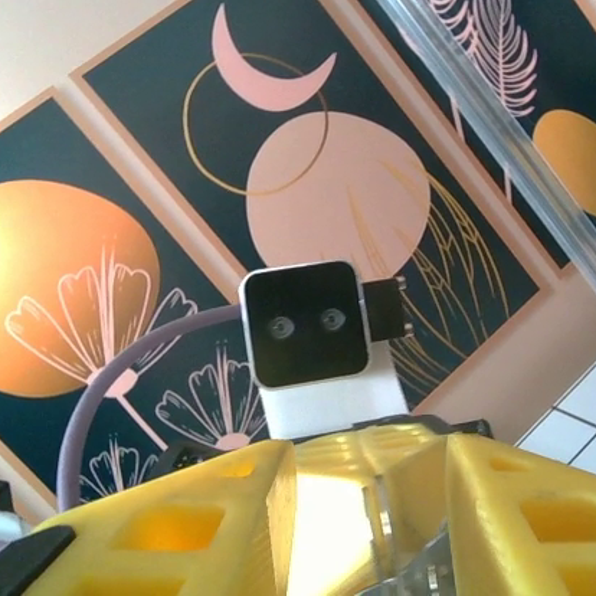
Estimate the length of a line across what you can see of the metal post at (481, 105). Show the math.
Physical span ≈ 5.0 cm
Endpoints: (466, 117), (496, 95)
Span in the image = √((496 − 466)² + (117 − 95)²) = 37 px
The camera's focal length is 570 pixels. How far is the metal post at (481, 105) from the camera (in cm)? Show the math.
Distance from the camera = focal length × physical span / span in the image = 570 × 5.0 / 37 = 77.0 cm
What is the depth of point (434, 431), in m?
0.156
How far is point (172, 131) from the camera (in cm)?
71.7
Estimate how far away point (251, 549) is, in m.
0.062
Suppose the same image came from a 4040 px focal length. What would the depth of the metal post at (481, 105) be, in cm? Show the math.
Distance from the camera = focal length × physical span / span in the image = 4040 × 5.0 / 37 = 545.9 cm
